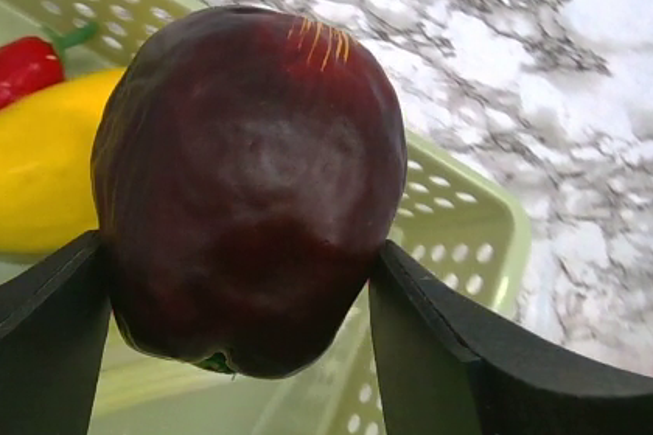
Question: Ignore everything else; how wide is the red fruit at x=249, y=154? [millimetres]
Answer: approx. 65 millimetres

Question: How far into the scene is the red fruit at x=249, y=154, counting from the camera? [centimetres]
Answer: approx. 11.0 centimetres

